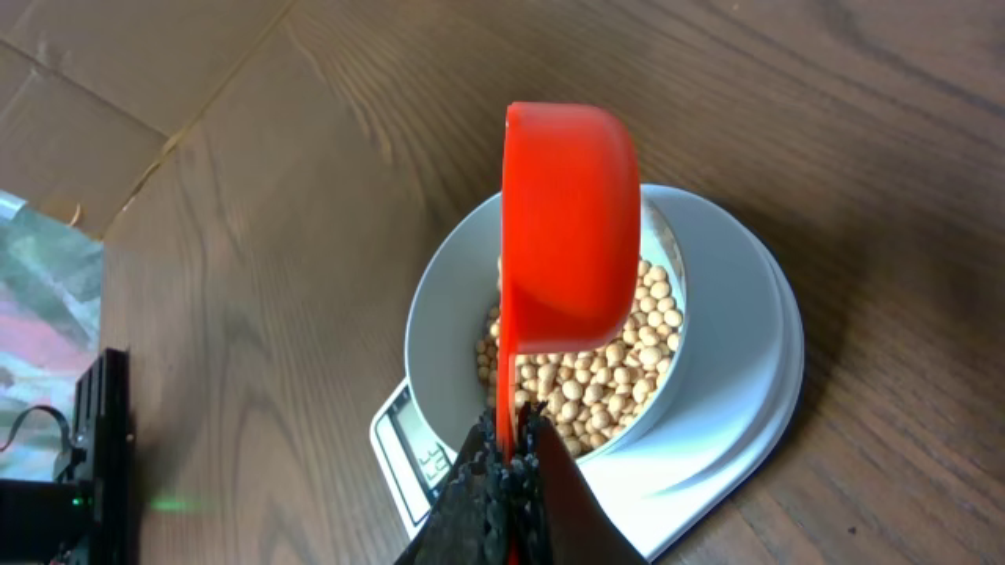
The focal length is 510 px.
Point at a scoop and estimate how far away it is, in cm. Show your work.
Pixel: (570, 170)
Opposite edges: (501, 280), (634, 283)
Apparent size = √((634 − 501)² + (283 − 280)²) = 133 px
True size ≈ 2.7 cm
Distance = focal length × true size / apparent size = 510 × 2.7 / 133 = 10.4 cm
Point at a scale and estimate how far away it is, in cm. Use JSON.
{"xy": [661, 481], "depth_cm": 18.6}
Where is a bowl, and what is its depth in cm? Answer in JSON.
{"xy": [456, 298], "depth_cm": 23.8}
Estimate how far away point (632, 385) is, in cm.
19.7
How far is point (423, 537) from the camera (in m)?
0.062
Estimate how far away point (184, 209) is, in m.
0.670
